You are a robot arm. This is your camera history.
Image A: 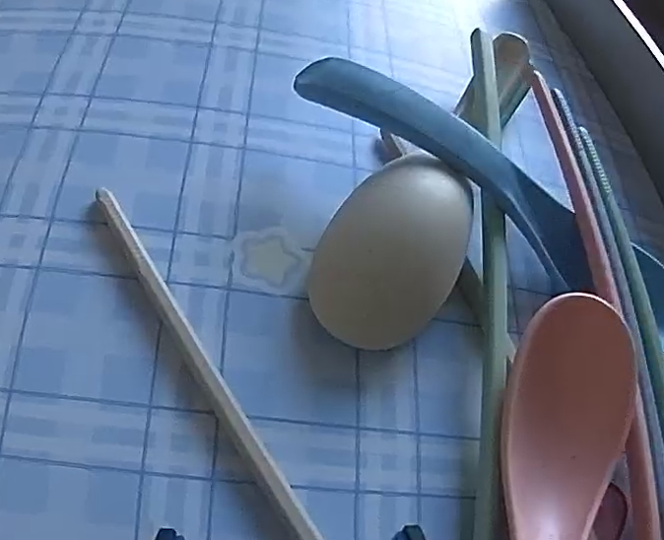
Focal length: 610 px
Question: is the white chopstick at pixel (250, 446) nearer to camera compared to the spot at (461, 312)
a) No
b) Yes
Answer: b) Yes

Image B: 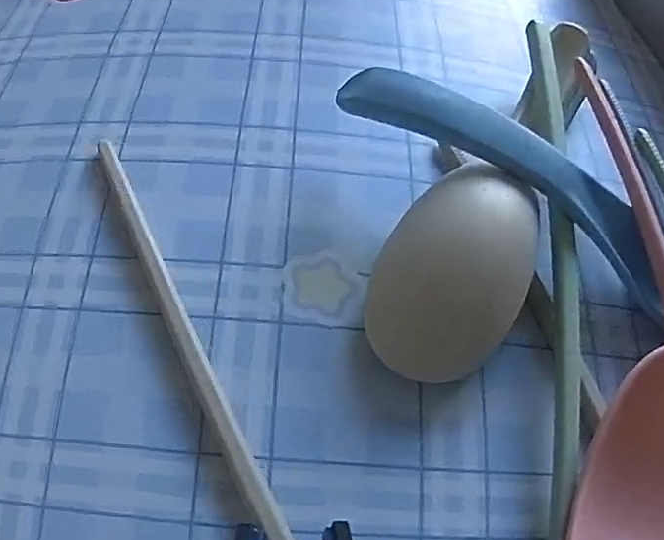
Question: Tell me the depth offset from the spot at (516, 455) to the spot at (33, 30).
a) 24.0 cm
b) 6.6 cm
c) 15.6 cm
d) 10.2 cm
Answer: b) 6.6 cm

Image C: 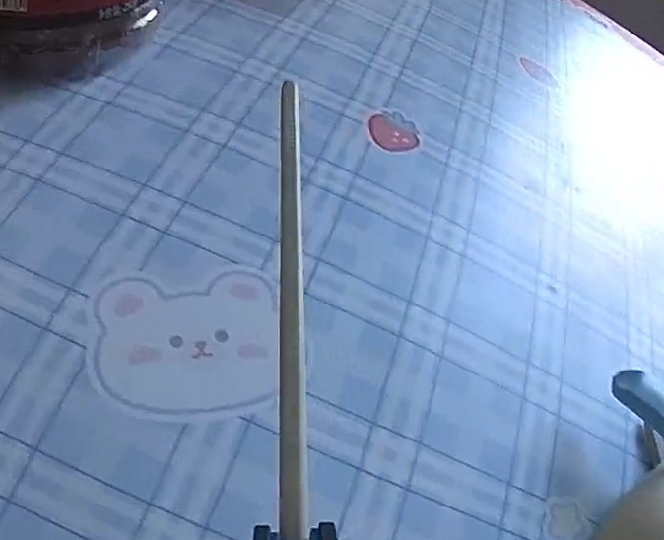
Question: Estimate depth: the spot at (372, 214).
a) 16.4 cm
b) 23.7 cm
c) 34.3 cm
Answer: b) 23.7 cm

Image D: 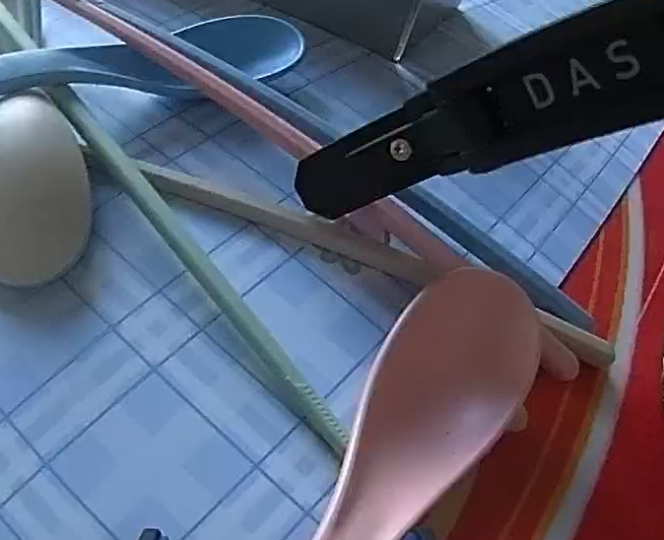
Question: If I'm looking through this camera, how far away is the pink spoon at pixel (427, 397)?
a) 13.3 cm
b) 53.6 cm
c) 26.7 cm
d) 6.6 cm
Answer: a) 13.3 cm

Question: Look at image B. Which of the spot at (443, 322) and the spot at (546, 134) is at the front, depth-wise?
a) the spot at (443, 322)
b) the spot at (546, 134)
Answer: a) the spot at (443, 322)

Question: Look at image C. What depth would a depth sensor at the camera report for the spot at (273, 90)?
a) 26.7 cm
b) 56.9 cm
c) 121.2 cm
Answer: a) 26.7 cm

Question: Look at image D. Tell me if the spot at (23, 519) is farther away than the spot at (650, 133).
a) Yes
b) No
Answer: b) No

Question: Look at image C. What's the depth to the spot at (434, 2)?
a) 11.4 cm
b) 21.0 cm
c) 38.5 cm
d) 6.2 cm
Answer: c) 38.5 cm

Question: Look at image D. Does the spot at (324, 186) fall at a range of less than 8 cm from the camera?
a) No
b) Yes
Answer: a) No

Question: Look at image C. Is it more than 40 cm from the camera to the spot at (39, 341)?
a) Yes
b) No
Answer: b) No

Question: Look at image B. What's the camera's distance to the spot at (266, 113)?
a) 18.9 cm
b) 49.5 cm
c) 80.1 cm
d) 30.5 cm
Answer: a) 18.9 cm

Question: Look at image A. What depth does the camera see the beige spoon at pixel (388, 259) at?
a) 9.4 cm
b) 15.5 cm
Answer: b) 15.5 cm

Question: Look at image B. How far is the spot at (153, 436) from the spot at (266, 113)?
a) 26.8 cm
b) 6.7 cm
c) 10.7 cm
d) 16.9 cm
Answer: c) 10.7 cm

